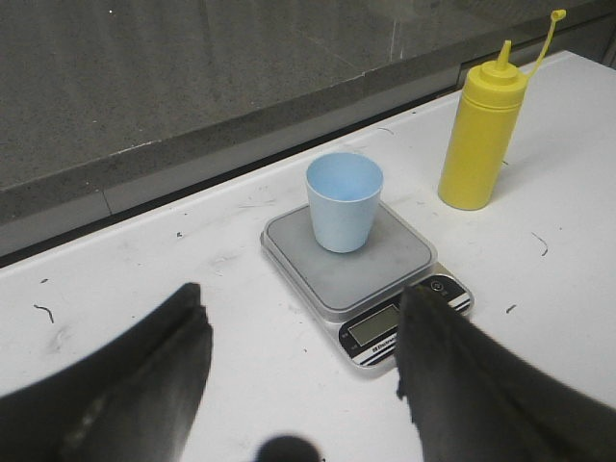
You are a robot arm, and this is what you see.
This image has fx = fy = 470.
* **the spot at pixel (192, 122) distance from viewpoint:** 56.3 centimetres
* **range to the spot at pixel (289, 20):** 79.4 centimetres
* **depth to the spot at pixel (123, 191):** 56.3 centimetres
* **the spot at pixel (87, 247)/the spot at pixel (37, 54) closer to camera:** the spot at pixel (87, 247)
* **the spot at pixel (160, 70) to the spot at pixel (418, 58) straight line:** 37.0 centimetres
